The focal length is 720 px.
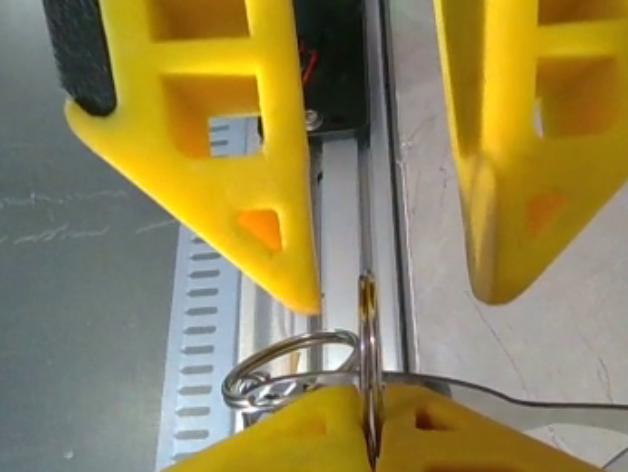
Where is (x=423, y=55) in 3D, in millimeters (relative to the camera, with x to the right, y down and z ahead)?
(71, -117, 449)

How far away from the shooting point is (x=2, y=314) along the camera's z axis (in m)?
0.442

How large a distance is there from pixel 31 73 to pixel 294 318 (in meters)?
0.277

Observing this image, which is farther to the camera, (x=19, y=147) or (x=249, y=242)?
(x=19, y=147)

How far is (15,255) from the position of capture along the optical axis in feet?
1.497

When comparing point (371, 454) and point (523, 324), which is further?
point (523, 324)

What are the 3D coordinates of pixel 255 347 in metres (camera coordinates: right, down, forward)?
(-0.031, 0.060, 0.398)

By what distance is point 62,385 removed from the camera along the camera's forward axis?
41.6cm

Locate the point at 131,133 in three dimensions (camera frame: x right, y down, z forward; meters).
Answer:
(-0.021, -0.012, 0.083)

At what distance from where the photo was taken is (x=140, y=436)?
1.295 feet

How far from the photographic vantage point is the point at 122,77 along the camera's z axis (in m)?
0.080

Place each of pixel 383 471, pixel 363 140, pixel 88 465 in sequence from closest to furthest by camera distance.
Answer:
1. pixel 383 471
2. pixel 88 465
3. pixel 363 140

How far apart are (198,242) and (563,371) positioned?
8.54 inches

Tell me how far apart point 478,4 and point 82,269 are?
0.393 meters

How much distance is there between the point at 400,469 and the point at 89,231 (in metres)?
0.408

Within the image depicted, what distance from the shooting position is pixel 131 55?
0.260 ft

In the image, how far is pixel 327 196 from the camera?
425mm

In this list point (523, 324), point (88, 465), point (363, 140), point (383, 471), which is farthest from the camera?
point (363, 140)

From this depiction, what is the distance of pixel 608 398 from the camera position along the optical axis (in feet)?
1.141

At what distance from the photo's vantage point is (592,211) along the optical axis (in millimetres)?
87

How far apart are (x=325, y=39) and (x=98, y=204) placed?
0.584 feet

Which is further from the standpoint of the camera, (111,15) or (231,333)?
(231,333)

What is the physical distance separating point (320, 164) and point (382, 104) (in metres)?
0.055
